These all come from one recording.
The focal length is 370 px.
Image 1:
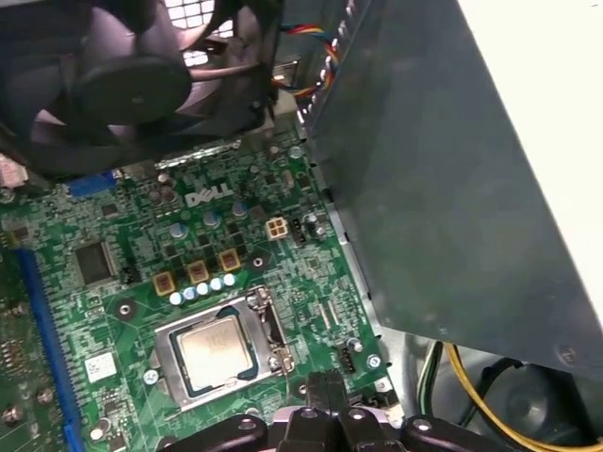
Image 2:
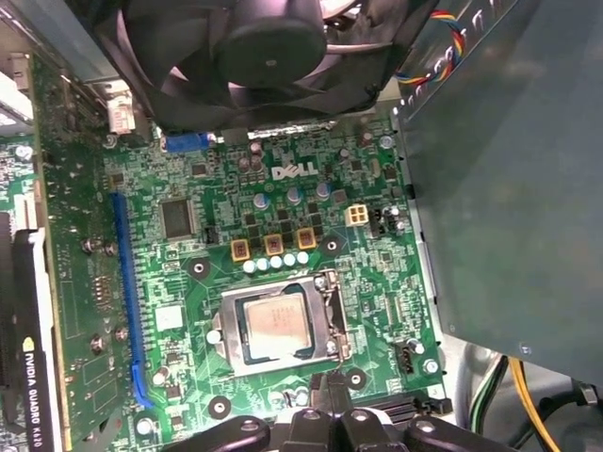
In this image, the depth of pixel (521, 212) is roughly 14cm.
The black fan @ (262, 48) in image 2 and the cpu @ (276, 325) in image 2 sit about 14cm from each other.
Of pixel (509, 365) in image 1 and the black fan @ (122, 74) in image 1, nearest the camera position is the black fan @ (122, 74) in image 1.
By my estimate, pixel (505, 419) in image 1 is 24cm from the camera.
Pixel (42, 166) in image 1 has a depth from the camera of 14cm.
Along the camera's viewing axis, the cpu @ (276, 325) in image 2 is 20cm out.
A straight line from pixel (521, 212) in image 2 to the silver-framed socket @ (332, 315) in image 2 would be 11cm long.
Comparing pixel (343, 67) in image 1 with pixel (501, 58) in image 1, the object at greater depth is pixel (343, 67) in image 1.
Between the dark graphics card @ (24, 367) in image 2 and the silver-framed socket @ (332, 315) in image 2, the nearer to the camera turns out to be the dark graphics card.
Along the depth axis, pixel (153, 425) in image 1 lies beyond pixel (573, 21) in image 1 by 10cm.
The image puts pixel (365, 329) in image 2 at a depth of 21cm.
